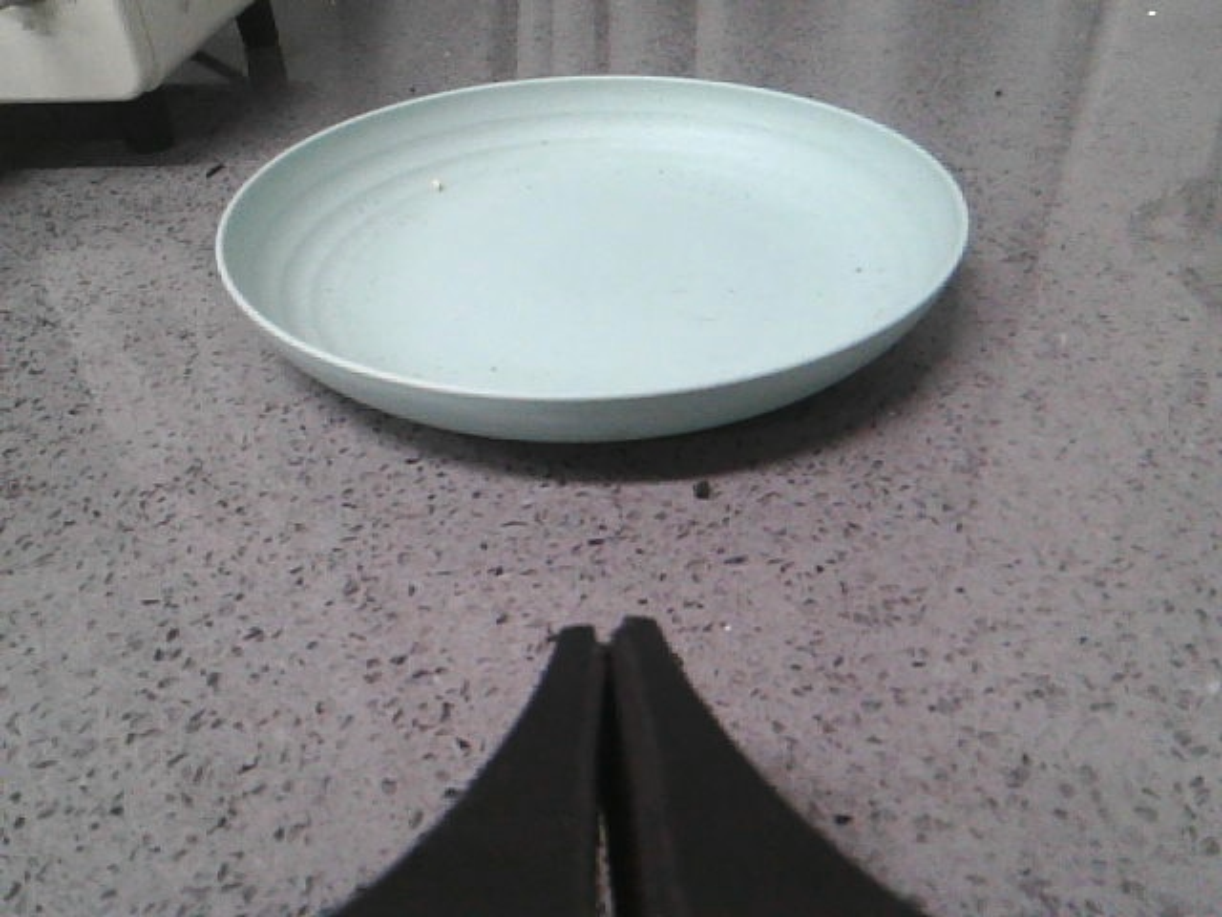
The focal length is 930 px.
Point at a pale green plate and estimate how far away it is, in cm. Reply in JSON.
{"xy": [590, 247], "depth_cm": 28.5}
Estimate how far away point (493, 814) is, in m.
0.074
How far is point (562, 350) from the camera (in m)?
0.241
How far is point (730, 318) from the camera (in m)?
0.251
